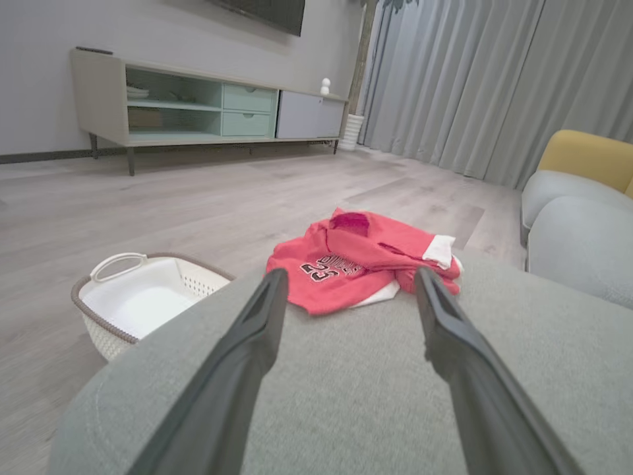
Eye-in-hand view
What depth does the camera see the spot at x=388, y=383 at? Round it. 23 cm
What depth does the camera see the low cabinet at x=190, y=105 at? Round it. 178 cm
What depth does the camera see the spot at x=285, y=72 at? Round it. 264 cm
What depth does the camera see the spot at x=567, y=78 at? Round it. 280 cm
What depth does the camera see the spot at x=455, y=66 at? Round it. 328 cm
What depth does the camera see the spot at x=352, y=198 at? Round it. 191 cm
